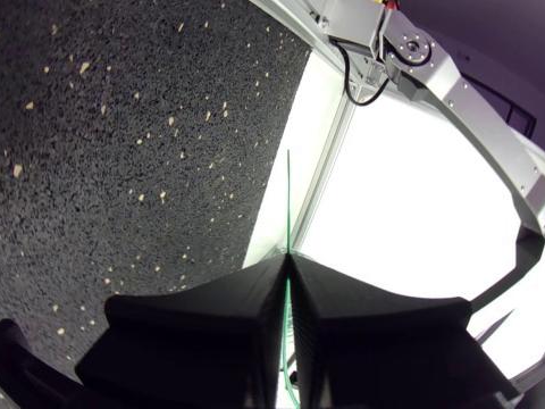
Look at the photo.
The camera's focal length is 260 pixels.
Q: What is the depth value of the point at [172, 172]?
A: 18 centimeters
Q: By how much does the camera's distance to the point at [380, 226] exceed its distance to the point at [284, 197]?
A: 18 centimeters
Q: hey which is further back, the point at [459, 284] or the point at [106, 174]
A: The point at [459, 284]
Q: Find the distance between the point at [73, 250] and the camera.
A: 12 centimeters
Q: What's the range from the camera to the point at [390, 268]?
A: 74 centimeters
